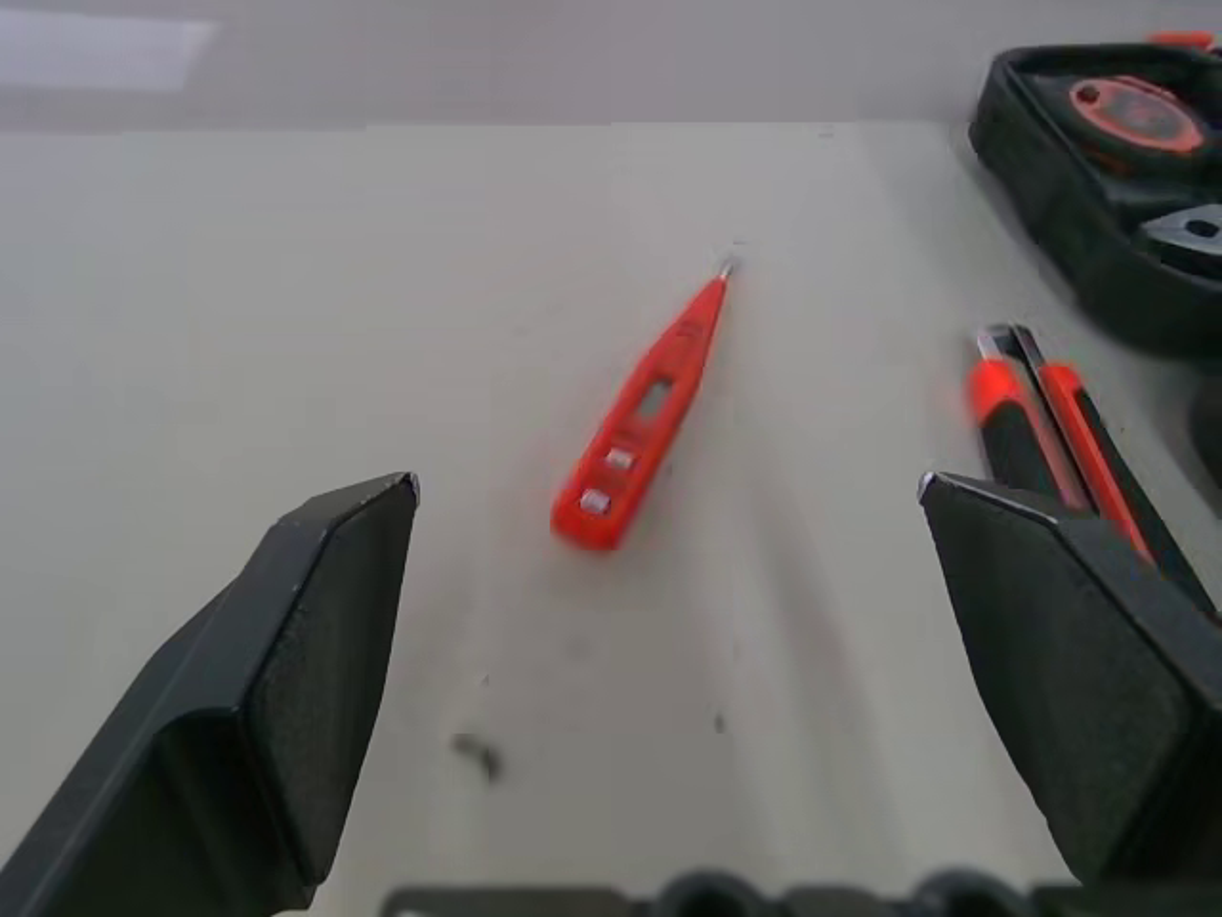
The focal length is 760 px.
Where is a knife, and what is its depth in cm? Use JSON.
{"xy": [1041, 430], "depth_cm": 19.7}
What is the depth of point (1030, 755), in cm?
7.8
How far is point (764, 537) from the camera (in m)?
0.18
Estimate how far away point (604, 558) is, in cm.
17.9
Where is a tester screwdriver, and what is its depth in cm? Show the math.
Pixel: (644, 419)
Endpoints: (621, 388), (680, 422)
Apparent size = √((680 - 621)² + (422 - 388)²) = 68 px
Real size ≈ 1.8 cm
Depth = focal length · real size / apparent size = 760 · 1.8 / 68 = 20.1 cm
